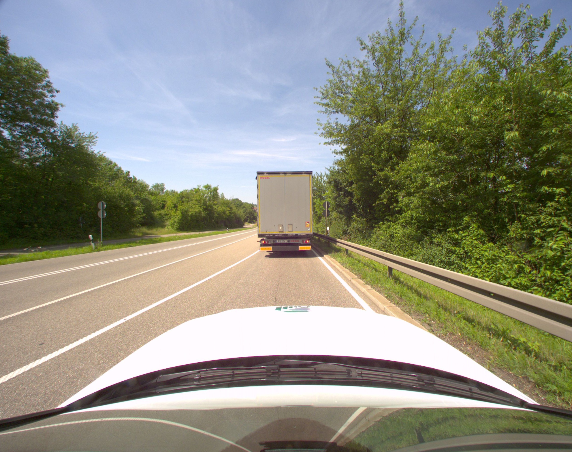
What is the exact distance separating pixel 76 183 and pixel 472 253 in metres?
27.1

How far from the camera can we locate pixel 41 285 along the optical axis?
556 centimetres

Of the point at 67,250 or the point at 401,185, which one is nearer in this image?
the point at 401,185

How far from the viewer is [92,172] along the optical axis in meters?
21.4

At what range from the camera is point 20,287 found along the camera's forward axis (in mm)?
5481

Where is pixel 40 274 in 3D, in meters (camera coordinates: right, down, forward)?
(-8.13, 1.59, 6.99)

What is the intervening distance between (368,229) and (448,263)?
8.73 metres

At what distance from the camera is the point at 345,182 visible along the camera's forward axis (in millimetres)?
16388

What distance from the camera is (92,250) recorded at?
13413 mm

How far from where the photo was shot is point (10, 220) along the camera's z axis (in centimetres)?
1544

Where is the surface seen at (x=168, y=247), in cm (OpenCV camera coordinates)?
(-884, 163, 1554)

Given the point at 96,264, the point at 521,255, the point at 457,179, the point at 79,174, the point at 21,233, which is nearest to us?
the point at 521,255

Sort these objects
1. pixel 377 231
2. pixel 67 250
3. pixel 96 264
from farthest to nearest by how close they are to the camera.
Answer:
1. pixel 67 250
2. pixel 377 231
3. pixel 96 264

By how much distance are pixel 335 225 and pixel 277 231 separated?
12181 millimetres

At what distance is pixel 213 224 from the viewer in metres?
63.7

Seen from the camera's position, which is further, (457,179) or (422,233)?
(422,233)

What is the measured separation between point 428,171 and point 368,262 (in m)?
3.65

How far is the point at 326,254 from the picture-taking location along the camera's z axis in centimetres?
1016

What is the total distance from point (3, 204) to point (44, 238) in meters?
3.50

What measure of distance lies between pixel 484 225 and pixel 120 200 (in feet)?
117

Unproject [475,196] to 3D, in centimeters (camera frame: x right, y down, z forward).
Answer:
(572, -85, 660)

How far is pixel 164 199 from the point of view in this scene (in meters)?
68.6

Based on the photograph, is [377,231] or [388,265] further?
[377,231]
